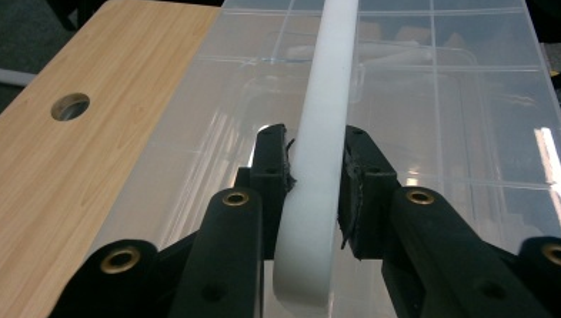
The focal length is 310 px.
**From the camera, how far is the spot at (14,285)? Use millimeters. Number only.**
296

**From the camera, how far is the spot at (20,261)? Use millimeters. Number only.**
308

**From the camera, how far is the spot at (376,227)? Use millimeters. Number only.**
87

